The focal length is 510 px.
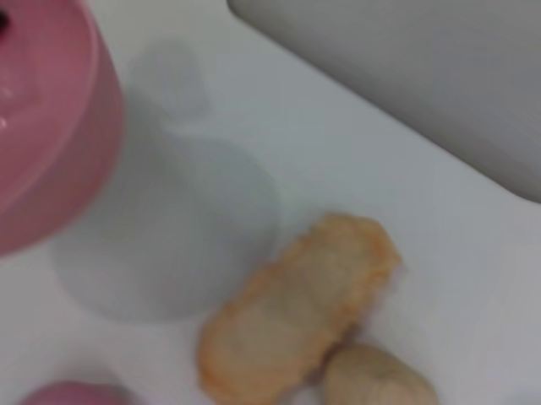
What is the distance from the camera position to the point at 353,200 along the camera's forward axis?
373 millimetres

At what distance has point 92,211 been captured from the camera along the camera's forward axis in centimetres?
37.8

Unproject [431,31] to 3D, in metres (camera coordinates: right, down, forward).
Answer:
(0.110, -0.122, 0.365)

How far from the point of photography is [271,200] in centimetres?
37.3

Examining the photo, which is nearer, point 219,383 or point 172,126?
point 219,383

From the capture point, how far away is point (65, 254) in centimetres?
36.1

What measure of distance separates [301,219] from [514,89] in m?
0.169

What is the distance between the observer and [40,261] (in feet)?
1.178

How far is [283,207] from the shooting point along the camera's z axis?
14.49 inches

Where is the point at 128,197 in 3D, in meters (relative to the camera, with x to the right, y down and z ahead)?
(-0.109, -0.005, 0.382)

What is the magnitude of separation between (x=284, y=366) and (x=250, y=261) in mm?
83

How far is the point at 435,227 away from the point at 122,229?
224mm

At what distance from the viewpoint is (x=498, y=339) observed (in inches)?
13.02

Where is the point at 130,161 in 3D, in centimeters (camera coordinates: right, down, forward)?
(-11.3, -3.3, 39.9)

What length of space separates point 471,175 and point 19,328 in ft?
1.105

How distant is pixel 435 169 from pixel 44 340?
0.301 meters

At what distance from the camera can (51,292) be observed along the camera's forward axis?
0.348 metres

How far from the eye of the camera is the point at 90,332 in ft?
1.097

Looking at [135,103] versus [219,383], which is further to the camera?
[135,103]

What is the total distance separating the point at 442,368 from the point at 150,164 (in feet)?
0.828
